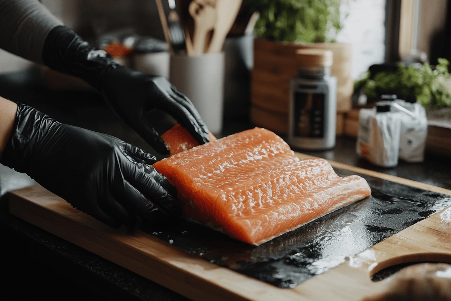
The wooden planter box or the raw salmon fillet seen at x=256, y=185, which one's closer? The raw salmon fillet.
how wide the white plastic bag seen at x=379, y=137 is, in cm? No need to be exact. Approximately 6cm.
Is the wooden planter box's width under 30cm? Answer yes or no. Yes.
To pick up the plastic supplement jar, how wide is it across, in cm? No need to be exact. Approximately 7cm.
Roughly how long would you say the plastic supplement jar is, in cm? No need to be exact. Approximately 14cm.
